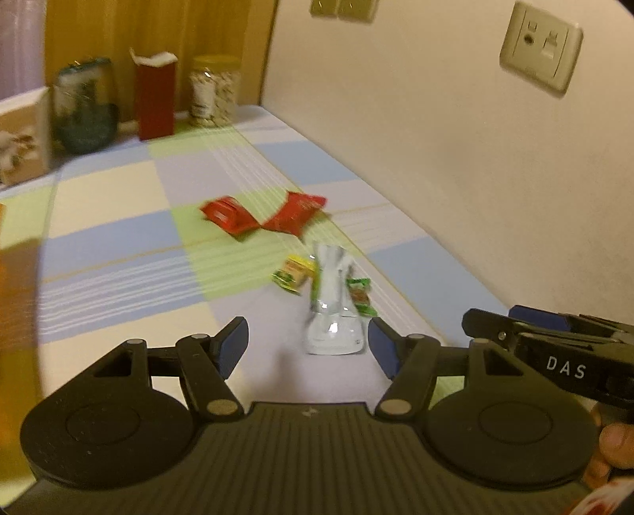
Looking at the picture, what's the actual width of the small yellow packet at (x=293, y=273)? In centimetres, please. Digits only. 2.7
Where along the depth axis is the small yellow packet at (x=293, y=273), counting from the camera? In centimetres, please. Digits only. 27.1
Between the silver wrapper and the red carton, which is at greater depth? red carton
need distance the nut jar at (x=214, y=97) to the red carton at (x=155, y=99)
In centimetres, please. Digits only. 11.6
Who's closer to the camera, the nut jar or the green packet at (x=361, y=295)? green packet
